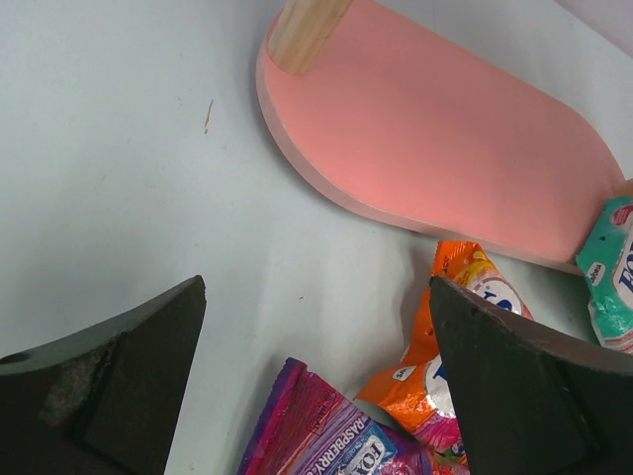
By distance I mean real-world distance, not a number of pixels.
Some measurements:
dist the spot at 279,184 to the spot at 574,416?
=> Around 19.9 centimetres.
What's nearer the camera in this picture, the spot at 364,56 or the spot at 368,388?
=> The spot at 368,388.
Guess how far the spot at 574,416 is from the lens.
=> Around 6.5 centimetres.
farther from camera: the spot at 279,184 or the spot at 591,206?
=> The spot at 591,206.
